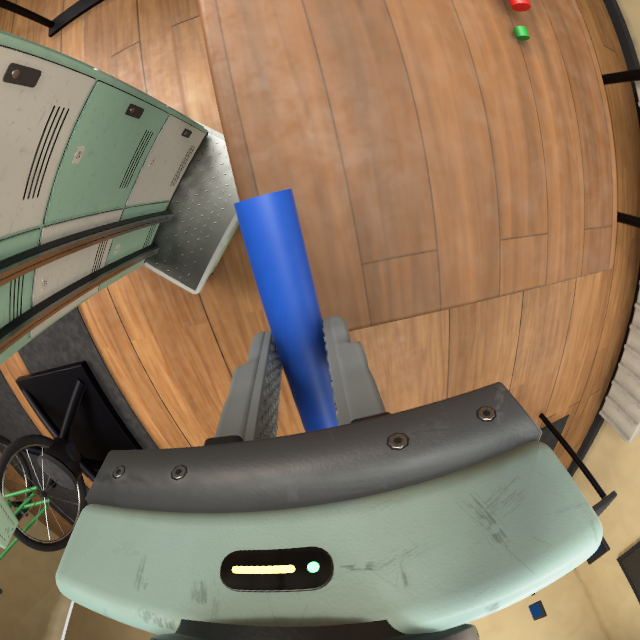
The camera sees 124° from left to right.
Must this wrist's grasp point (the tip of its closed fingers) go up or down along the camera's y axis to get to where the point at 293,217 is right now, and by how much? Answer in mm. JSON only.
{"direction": "up", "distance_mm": 53}

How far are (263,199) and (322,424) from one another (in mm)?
118

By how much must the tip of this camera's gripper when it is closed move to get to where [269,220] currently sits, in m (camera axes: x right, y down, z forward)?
(-0.010, -0.050, -0.042)

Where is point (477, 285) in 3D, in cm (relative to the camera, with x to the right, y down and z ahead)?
(26.2, -5.7, 44.2)

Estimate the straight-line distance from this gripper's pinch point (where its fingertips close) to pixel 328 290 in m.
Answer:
0.28

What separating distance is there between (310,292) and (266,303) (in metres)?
0.02

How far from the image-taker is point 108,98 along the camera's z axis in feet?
0.99

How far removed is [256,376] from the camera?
11.3cm

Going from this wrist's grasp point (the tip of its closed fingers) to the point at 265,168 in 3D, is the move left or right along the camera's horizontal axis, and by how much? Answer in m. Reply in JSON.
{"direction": "left", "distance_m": 0.063}

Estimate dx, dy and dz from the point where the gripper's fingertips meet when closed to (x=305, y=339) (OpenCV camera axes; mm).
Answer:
(3, -2, -18)

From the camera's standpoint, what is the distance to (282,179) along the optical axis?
0.36 metres

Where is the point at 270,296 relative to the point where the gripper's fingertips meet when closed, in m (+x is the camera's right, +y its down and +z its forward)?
(-0.012, -0.021, -0.027)

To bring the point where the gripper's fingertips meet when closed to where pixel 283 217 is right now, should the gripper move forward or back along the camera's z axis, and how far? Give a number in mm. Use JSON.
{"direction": "back", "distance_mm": 40}

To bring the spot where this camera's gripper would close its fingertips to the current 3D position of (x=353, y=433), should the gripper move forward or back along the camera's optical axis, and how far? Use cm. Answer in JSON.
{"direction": "back", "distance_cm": 9.1}

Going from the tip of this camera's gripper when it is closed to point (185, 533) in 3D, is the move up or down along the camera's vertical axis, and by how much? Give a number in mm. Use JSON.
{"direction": "down", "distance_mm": 30}

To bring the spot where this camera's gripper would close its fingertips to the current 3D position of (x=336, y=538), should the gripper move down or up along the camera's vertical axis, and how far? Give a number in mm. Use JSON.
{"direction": "down", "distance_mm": 25}

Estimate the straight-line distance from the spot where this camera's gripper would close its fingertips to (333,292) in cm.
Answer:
28.7

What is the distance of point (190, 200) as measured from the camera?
91.8cm

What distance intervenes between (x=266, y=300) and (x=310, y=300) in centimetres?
1.9

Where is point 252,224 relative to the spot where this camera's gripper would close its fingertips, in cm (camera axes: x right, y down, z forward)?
(-1.7, -4.9, -4.1)
